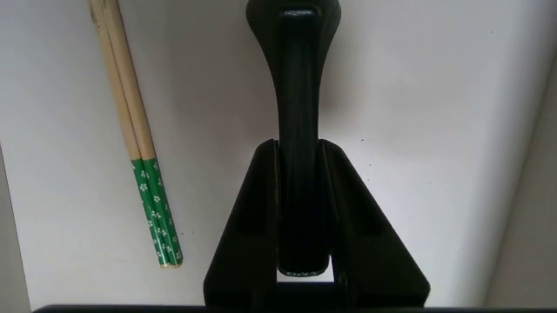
- Measure the straight-line distance from point x=462, y=104 to the white drawer floor @ x=427, y=103.
- Roughly 21 millimetres.
- farther from camera: point x=409, y=25 or point x=44, y=229?
- It would be point x=44, y=229.
- Roughly how far is point x=506, y=248 from point x=236, y=107 in the actual scene?
- 197 millimetres or so.
- How far does point x=236, y=107 lie from the point of view of this shot?
- That's 165 millimetres.
- Where along the depth axis is point x=506, y=248, counting from the camera?
- It's about 186 millimetres away.
